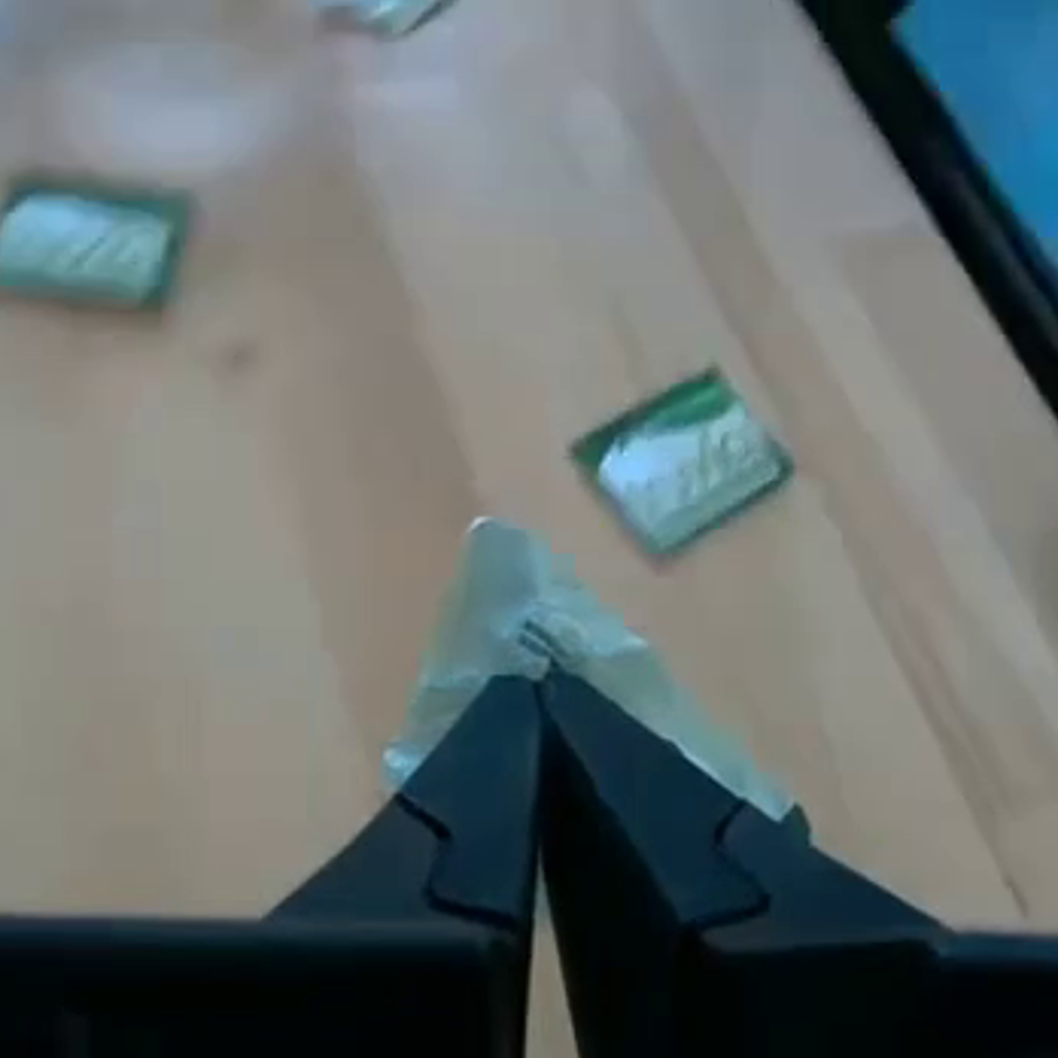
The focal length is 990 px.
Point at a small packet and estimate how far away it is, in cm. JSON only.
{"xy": [685, 460], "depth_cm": 27.1}
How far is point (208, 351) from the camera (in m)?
0.27
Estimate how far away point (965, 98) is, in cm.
35.9
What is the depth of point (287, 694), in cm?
22.7
